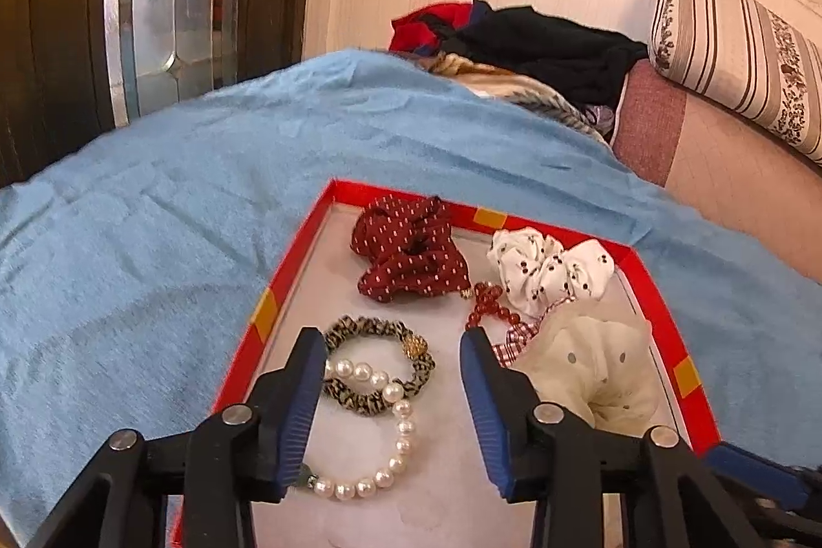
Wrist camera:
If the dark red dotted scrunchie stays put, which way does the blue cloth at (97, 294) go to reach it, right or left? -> right
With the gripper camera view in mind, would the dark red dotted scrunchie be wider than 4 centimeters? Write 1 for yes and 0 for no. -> 1
